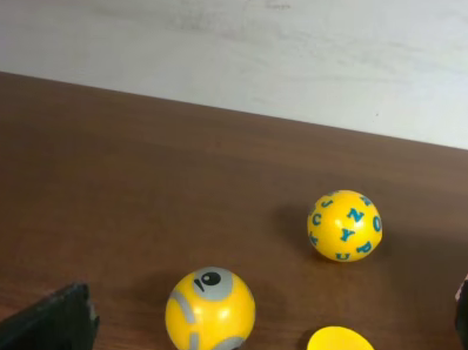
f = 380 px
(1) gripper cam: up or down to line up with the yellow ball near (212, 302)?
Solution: Shift down, then it points at the yellow ball near (212, 302).
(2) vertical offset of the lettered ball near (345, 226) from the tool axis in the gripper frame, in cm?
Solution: The TCP, moving up or down in the gripper's own frame to center on the lettered ball near (345, 226), needs to go 11.3 centimeters down.
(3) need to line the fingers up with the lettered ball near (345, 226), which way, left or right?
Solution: From what I can see, right.
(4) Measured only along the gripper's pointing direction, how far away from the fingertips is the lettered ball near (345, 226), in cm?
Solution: Looks like 19.4 centimeters.
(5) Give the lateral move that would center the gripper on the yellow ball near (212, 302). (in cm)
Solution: From here, 4.0 centimeters left.
